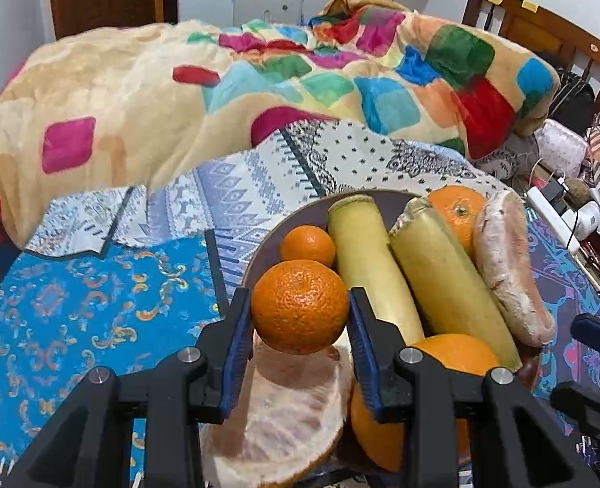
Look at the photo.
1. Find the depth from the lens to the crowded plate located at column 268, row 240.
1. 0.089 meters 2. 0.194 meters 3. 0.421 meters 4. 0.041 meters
2.
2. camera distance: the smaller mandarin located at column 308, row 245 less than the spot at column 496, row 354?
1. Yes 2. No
2.
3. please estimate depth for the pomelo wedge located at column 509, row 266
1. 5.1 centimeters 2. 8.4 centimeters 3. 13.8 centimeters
3.
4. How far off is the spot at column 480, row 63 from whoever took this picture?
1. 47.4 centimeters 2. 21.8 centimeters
1.
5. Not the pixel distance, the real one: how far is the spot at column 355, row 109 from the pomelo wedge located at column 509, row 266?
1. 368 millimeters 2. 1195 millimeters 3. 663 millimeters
1.
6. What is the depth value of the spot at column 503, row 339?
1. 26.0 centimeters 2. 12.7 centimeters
2.
